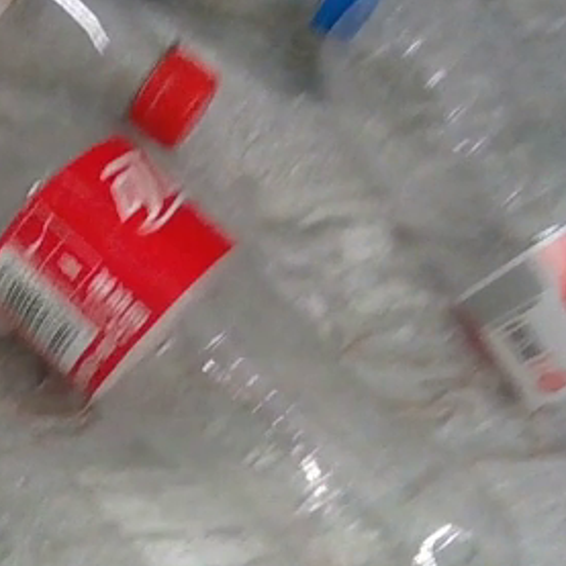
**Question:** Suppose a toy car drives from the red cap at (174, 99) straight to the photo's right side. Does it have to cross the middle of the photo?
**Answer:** yes

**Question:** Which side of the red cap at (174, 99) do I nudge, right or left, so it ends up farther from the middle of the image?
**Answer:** right

